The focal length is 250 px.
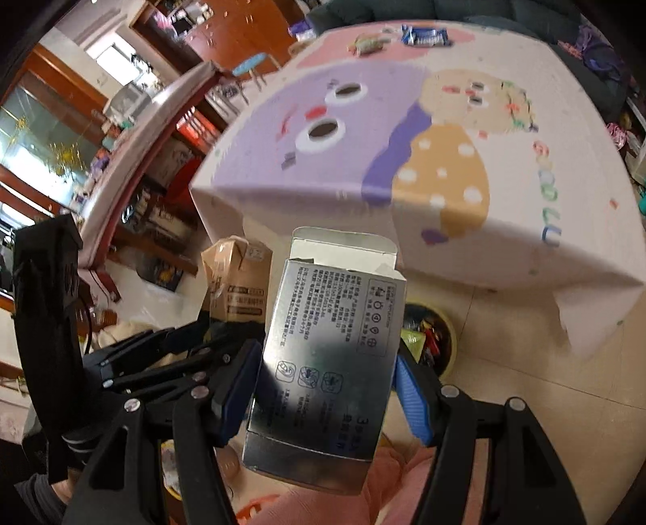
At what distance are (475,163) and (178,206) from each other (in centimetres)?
153.1

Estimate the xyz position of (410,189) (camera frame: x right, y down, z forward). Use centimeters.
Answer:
(7.8, -7.9, 20.2)

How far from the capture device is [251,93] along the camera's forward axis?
1931mm

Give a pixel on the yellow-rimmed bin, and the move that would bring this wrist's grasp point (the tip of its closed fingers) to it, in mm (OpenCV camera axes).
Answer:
(448,327), offset (291, 79, 392)

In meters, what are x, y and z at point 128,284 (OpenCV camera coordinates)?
(-1.738, 0.056, 1.697)

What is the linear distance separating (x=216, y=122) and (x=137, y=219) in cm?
73.1

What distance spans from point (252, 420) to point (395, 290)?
87 mm

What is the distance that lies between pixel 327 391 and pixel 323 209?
0.703ft

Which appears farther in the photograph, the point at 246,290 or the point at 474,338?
the point at 474,338

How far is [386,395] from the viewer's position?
95mm

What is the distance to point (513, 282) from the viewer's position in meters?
0.235

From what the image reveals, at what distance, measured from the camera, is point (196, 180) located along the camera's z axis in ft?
1.181

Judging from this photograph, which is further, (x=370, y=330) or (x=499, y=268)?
(x=499, y=268)

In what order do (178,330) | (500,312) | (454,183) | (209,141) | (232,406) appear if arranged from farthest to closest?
(209,141) > (500,312) > (454,183) > (178,330) > (232,406)

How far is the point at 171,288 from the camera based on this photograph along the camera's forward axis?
1.302m

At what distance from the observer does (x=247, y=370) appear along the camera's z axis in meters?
0.089

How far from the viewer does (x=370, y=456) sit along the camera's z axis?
0.085 meters

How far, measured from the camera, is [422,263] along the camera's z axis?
0.314 metres
